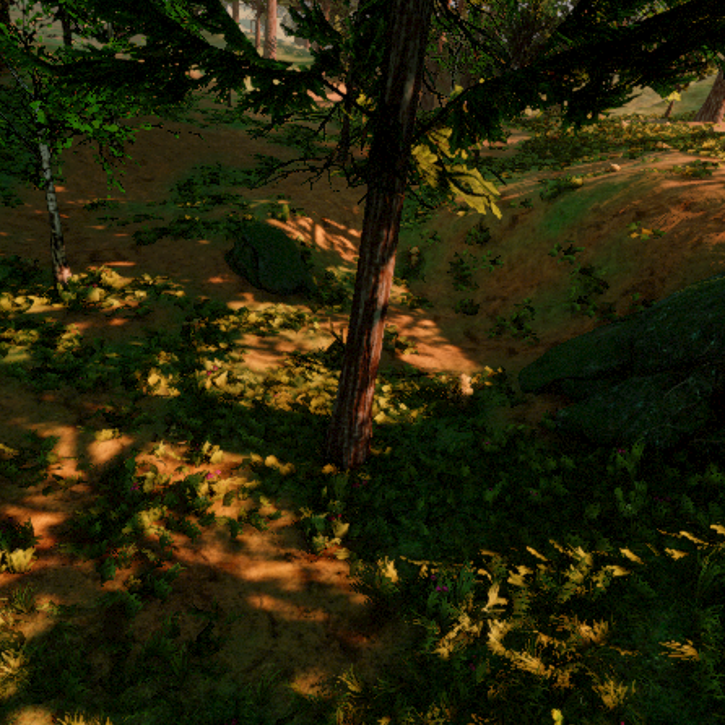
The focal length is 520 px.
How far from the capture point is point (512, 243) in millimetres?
12908

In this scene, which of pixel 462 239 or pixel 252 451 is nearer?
pixel 252 451

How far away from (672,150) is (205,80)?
14543mm

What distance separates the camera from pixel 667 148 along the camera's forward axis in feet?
49.3

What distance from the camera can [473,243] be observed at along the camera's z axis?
45.6 feet

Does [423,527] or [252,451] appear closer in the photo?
[423,527]

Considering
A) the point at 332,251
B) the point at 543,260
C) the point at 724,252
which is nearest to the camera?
the point at 724,252

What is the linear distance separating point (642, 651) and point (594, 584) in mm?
715

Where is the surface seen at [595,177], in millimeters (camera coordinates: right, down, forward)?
(5858, -4634, 12648)

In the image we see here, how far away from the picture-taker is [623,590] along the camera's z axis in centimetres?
451

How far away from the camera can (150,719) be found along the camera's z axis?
13.5ft

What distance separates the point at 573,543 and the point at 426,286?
9.47 m

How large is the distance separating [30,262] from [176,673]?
9.29 meters

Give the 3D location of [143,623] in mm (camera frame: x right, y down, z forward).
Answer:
(-1966, 2356, 4866)

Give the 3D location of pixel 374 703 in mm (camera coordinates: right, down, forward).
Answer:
(104, 2588, 4008)

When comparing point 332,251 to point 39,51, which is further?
point 332,251

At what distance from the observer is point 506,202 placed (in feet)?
46.0

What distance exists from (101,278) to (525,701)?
10.3 metres

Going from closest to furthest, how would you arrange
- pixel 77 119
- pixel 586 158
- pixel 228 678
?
pixel 228 678
pixel 77 119
pixel 586 158

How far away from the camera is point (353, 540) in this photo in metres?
6.05

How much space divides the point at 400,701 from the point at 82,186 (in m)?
15.9

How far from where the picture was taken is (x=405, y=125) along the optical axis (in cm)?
526

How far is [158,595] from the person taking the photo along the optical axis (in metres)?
5.13
